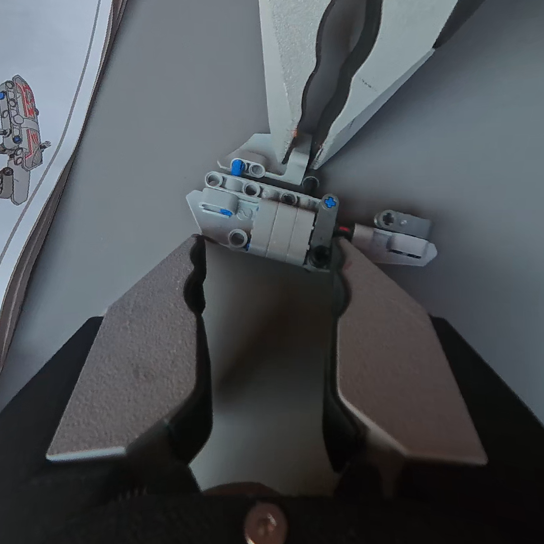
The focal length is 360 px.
I want to know how far the grey Lego assembly at 277,224 is from the grey table at 164,51.
1) 25.0 cm 2) 54.3 cm 3) 11.5 cm
Answer:
3
Depth reading at the grey Lego assembly at 277,224?
1) 24.0 cm 2) 8.6 cm 3) 14.3 cm
Answer:
3
What depth does the camera see the grey table at 164,51 at?
1) 6.4 cm 2) 10.8 cm 3) 30.9 cm 4) 18.3 cm
Answer:
4
